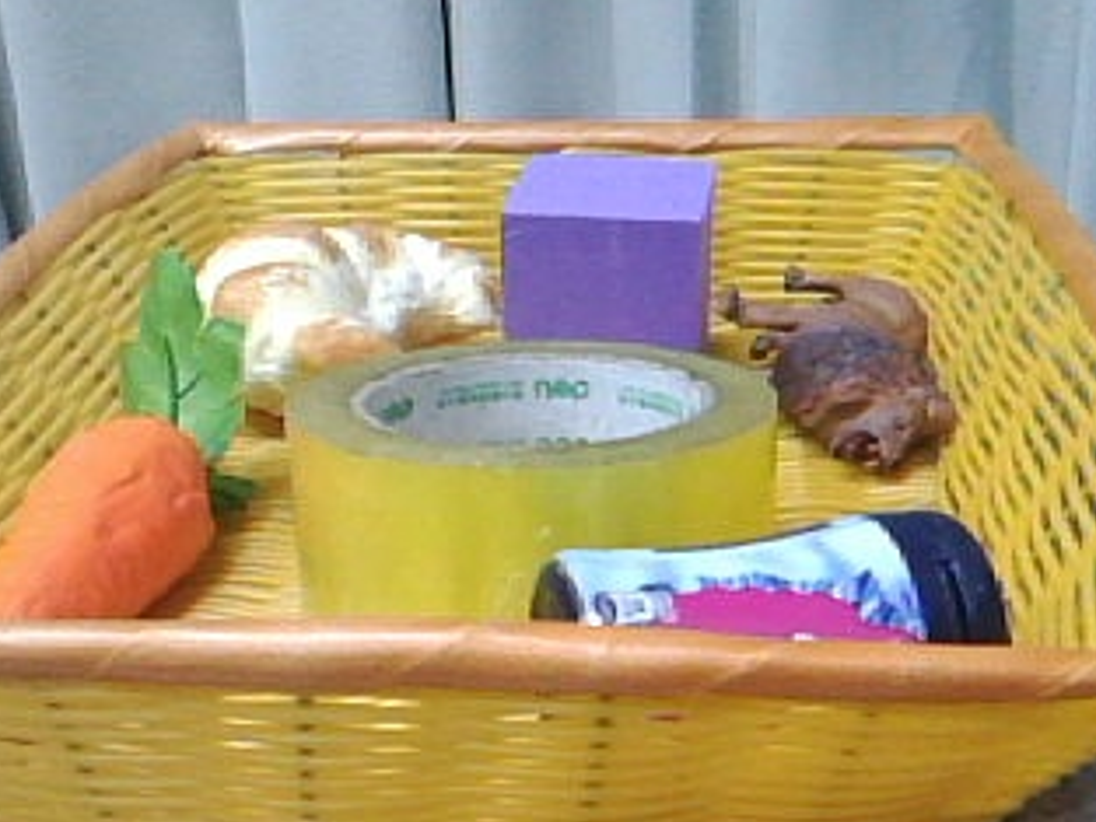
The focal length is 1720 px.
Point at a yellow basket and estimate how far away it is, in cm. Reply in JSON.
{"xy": [404, 736], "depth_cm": 26.4}
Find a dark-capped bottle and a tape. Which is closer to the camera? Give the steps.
Dark-capped bottle: at (786, 585), depth: about 30.0 cm
Tape: at (530, 459), depth: about 34.4 cm
Compare the depths: 30.0 < 34.4
Closer to the camera: dark-capped bottle
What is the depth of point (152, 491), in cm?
39.7
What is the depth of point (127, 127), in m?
0.747
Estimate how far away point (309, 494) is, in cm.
36.8
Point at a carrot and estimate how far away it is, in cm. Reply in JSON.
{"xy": [99, 515], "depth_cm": 38.2}
